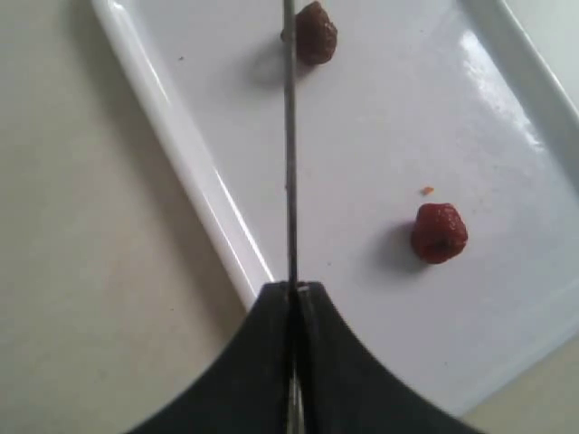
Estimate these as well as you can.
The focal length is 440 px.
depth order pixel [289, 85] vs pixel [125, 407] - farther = Pixel [289, 85]
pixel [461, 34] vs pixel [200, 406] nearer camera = Pixel [200, 406]
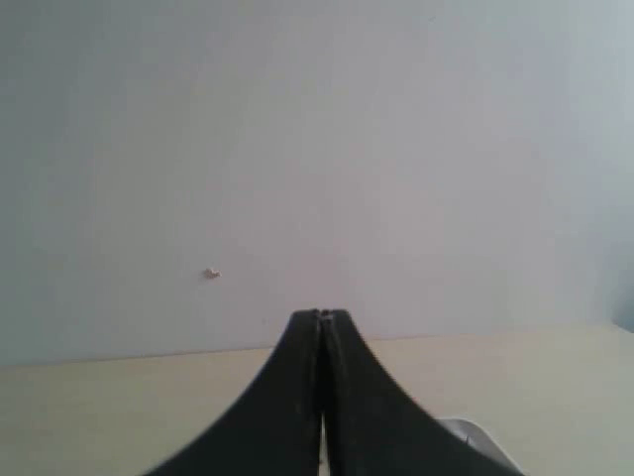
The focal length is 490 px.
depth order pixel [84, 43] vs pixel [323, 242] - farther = Pixel [323, 242]
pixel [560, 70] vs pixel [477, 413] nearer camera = Pixel [477, 413]
